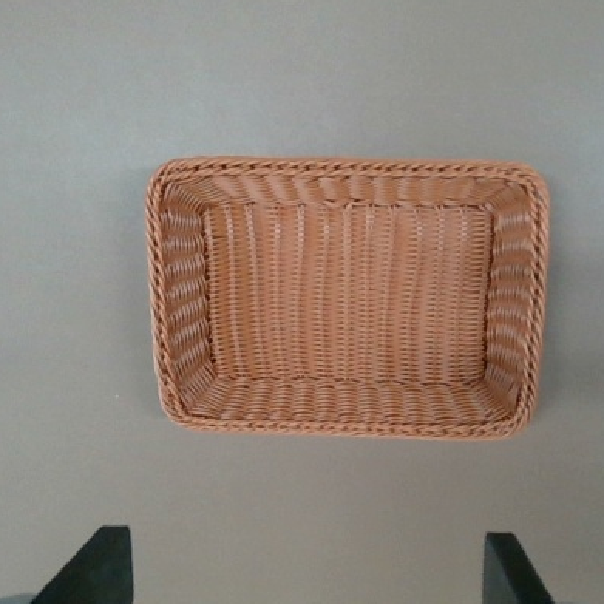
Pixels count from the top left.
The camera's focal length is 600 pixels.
Where's the brown basket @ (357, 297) relative to you, gripper frame, all three ways, in meters? Round it. Leave out the unit. Positive means left and up and forward.
Answer:
(-0.02, 0.07, 0.43)
